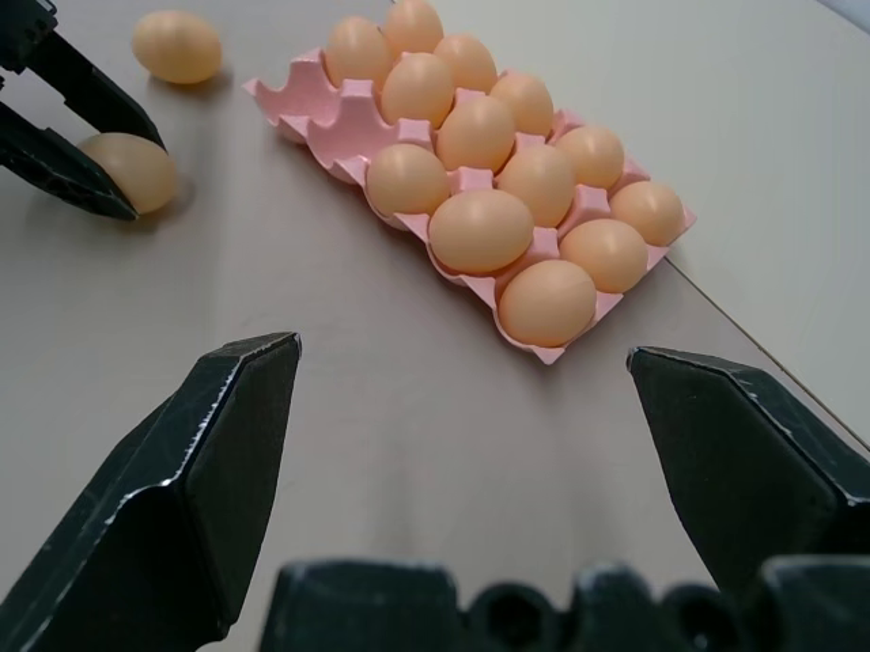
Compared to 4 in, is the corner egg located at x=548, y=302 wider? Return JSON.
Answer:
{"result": false}
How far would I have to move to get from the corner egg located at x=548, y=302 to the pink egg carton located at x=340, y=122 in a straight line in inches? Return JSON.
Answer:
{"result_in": 6.3}
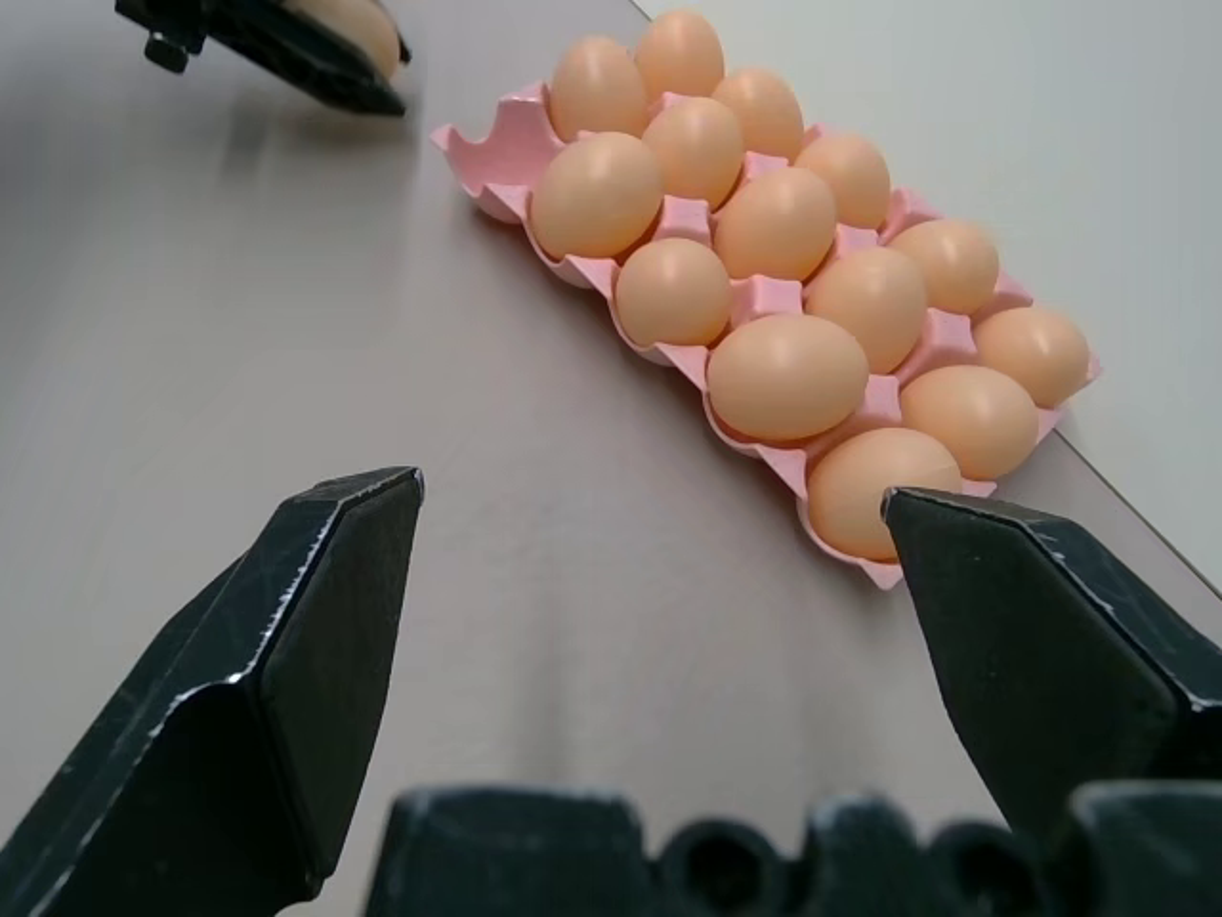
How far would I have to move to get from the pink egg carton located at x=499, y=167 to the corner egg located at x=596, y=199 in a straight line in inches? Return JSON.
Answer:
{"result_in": 2.8}
